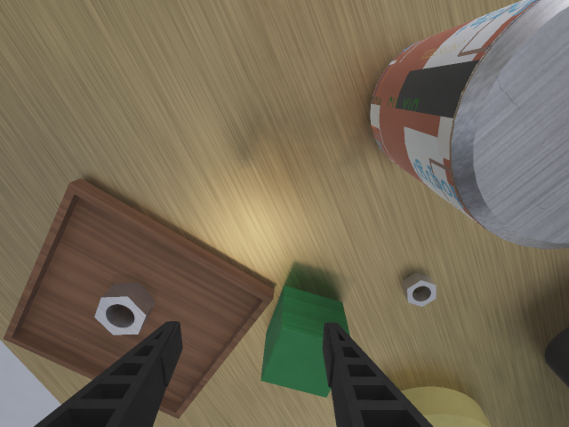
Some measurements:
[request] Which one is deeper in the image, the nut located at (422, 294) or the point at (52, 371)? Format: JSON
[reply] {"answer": "point at (52, 371)"}
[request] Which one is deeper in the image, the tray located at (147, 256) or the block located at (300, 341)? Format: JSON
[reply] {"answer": "tray"}
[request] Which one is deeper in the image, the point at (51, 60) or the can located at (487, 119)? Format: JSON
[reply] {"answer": "point at (51, 60)"}
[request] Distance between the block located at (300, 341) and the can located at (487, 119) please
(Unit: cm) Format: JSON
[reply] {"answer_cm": 16}
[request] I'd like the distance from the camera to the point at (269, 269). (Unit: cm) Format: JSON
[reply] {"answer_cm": 23}
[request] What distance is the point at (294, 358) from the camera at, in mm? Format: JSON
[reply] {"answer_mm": 198}
